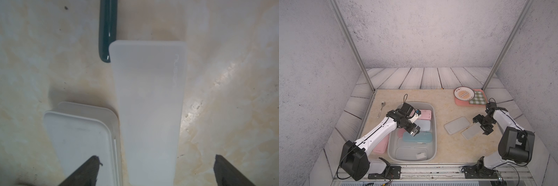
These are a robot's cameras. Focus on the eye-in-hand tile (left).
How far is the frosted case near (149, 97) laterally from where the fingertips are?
1.0 centimeters left

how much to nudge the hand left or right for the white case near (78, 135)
10.3 centimeters left

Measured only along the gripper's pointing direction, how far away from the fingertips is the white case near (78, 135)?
4.8 centimeters

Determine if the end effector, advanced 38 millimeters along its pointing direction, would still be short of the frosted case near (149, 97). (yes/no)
Yes

